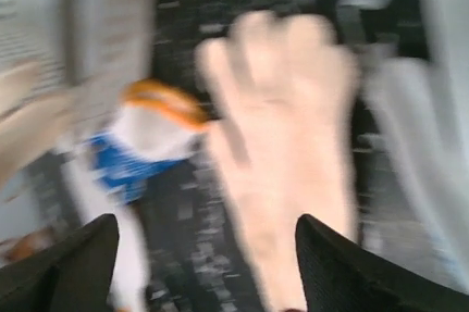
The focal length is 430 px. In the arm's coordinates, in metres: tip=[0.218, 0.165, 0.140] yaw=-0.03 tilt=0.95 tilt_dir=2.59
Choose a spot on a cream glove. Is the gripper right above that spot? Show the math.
Cream glove: pixel (282, 83)
Spot straight below the gripper: (390, 141)
Offset right in the picture ≈ -0.071 m
Offset up in the picture ≈ 0.016 m
Picture right, in the arm's axes = (cos(yaw), sin(yaw)) = (cos(-0.03), sin(-0.03)) = (1.000, -0.030)
Picture up, in the arm's axes = (-sin(yaw), cos(yaw)) = (0.030, 1.000)
Move = offset right × picture right + offset up × picture up = -0.071 × (1.000, -0.030) + 0.016 × (0.030, 1.000) = (-0.071, 0.018) m
New position = tip + move = (0.218, 0.165) + (-0.071, 0.018) = (0.147, 0.183) m
Length of the move = √((-0.071)² + 0.018²) = 0.073 m
Lined up (within 0.02 m)? 0.073 ≥ 0.02, so no
